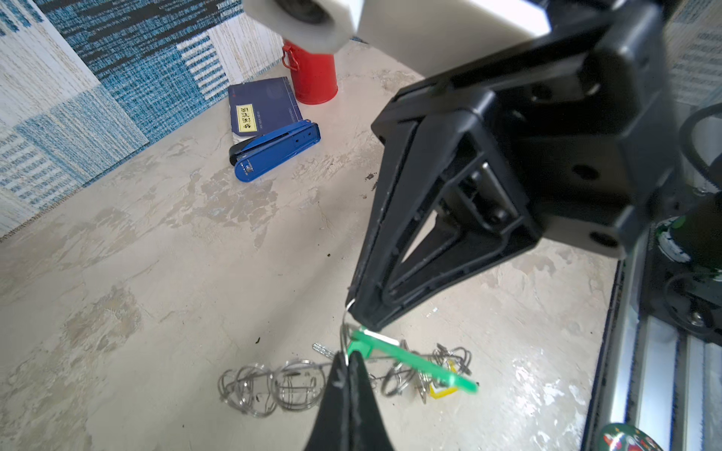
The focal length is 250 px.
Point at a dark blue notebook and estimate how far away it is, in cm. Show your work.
Location: (264, 107)
Opposite edges: (230, 114), (294, 96)
Apparent size = √((294 - 230)² + (114 - 96)²) = 66 px
True size ≈ 12.9 cm
Depth = focal length · true size / apparent size = 250 · 12.9 / 66 = 48.9 cm
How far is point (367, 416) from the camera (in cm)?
6.5
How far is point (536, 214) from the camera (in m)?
0.10
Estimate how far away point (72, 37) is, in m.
0.38
